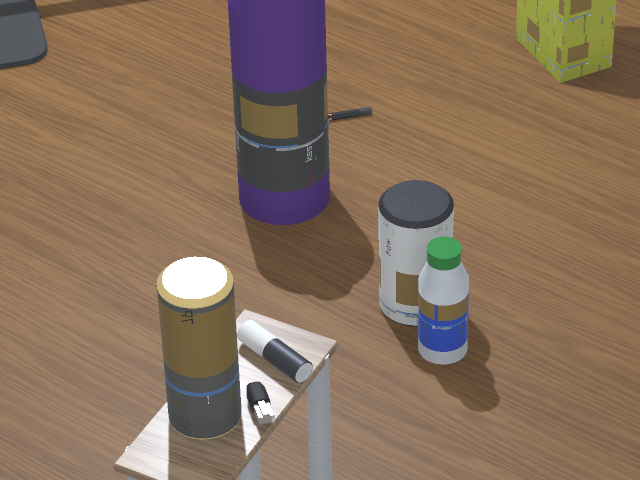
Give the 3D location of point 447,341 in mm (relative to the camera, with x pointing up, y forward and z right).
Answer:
(-89, 1994, 112)

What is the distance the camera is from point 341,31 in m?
2.41

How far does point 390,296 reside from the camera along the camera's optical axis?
80.13 inches

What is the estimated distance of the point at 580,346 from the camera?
202.6cm

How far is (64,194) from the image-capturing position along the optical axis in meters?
2.21

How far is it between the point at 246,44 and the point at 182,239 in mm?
215

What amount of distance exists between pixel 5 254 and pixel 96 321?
134 millimetres

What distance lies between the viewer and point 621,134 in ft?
7.43

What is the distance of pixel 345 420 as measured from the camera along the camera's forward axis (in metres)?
1.96

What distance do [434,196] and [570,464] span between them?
10.48 inches

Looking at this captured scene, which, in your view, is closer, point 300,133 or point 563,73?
point 300,133

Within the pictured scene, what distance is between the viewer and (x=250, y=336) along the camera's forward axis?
170.0cm

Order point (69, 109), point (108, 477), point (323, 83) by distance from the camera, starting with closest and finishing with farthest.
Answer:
point (108, 477) < point (323, 83) < point (69, 109)

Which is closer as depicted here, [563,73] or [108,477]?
[108,477]

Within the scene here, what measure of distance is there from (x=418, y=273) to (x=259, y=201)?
21.8cm

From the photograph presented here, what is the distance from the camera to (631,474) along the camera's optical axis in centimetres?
190.2

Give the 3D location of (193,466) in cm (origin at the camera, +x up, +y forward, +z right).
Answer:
(-16.1, 161.9, -9.0)

